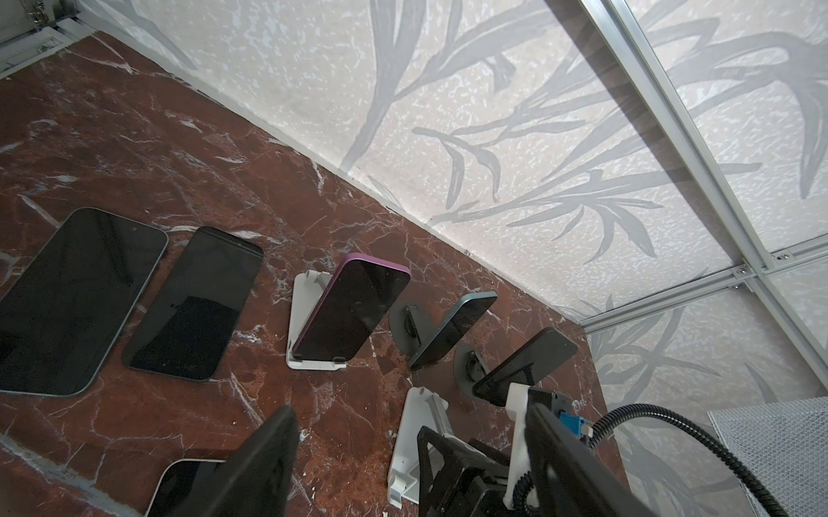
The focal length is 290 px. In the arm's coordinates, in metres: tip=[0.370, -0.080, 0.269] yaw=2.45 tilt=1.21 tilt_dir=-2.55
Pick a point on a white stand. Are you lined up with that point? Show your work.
White stand: pixel (312, 281)
Where the gripper would land if lowered straight down: (232, 469)
Gap right in the picture ≈ 0.026 m
Gap up in the picture ≈ 0.184 m
Picture right, in the arm's axes = (cos(yaw), sin(yaw)) = (cos(2.45), sin(2.45)) = (-0.770, 0.638)
Picture up, in the arm's axes = (-sin(yaw), cos(yaw)) = (-0.638, -0.770)
Move = gap right × picture right + gap up × picture up = 0.026 × (-0.770, 0.638) + 0.184 × (-0.638, -0.770) = (-0.137, -0.125) m
New position = tip + move = (0.370, -0.080) + (-0.137, -0.125) = (0.233, -0.205) m
Distance to move = √((-0.137)² + (-0.125)²) = 0.185 m
Lined up (within 0.02 m)? 0.185 ≥ 0.02, so no
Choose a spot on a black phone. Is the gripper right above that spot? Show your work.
Black phone: pixel (177, 345)
Where the gripper would land if lowered straight down: (232, 469)
Gap right in the picture ≈ -0.076 m
Gap up in the picture ≈ 0.086 m
Picture right, in the arm's axes = (cos(yaw), sin(yaw)) = (cos(2.45), sin(2.45)) = (-0.770, 0.638)
Picture up, in the arm's axes = (-sin(yaw), cos(yaw)) = (-0.638, -0.770)
Move = gap right × picture right + gap up × picture up = -0.076 × (-0.770, 0.638) + 0.086 × (-0.638, -0.770) = (0.004, -0.115) m
New position = tip + move = (0.370, -0.080) + (0.004, -0.115) = (0.374, -0.195) m
Distance to move = √(0.004² + (-0.115)²) = 0.115 m
Lined up (within 0.02 m)? 0.115 ≥ 0.02, so no
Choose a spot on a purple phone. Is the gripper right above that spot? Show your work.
Purple phone: pixel (369, 281)
Where the gripper would land if lowered straight down: (232, 469)
Gap right in the picture ≈ 0.043 m
Gap up in the picture ≈ 0.129 m
Picture right, in the arm's axes = (cos(yaw), sin(yaw)) = (cos(2.45), sin(2.45)) = (-0.770, 0.638)
Picture up, in the arm's axes = (-sin(yaw), cos(yaw)) = (-0.638, -0.770)
Move = gap right × picture right + gap up × picture up = 0.043 × (-0.770, 0.638) + 0.129 × (-0.638, -0.770) = (-0.115, -0.072) m
New position = tip + move = (0.370, -0.080) + (-0.115, -0.072) = (0.255, -0.152) m
Distance to move = √((-0.115)² + (-0.072)²) = 0.136 m
Lined up (within 0.02 m)? 0.136 ≥ 0.02, so no
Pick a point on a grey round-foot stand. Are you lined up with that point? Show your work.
Grey round-foot stand: pixel (470, 365)
Where the gripper would land if lowered straight down: (232, 469)
Gap right in the picture ≈ 0.311 m
Gap up in the picture ≈ 0.142 m
Picture right, in the arm's axes = (cos(yaw), sin(yaw)) = (cos(2.45), sin(2.45)) = (-0.770, 0.638)
Picture up, in the arm's axes = (-sin(yaw), cos(yaw)) = (-0.638, -0.770)
Move = gap right × picture right + gap up × picture up = 0.311 × (-0.770, 0.638) + 0.142 × (-0.638, -0.770) = (-0.330, 0.089) m
New position = tip + move = (0.370, -0.080) + (-0.330, 0.089) = (0.040, 0.009) m
Distance to move = √((-0.330)² + 0.089²) = 0.342 m
Lined up (within 0.02 m)? 0.342 ≥ 0.02, so no
